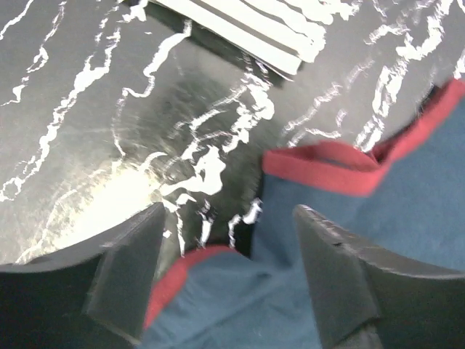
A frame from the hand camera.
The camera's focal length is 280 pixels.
<question>What is the separation between the fingertips and the striped cloth seen at (272, 29) (m)?</question>
<answer>0.16 m.</answer>
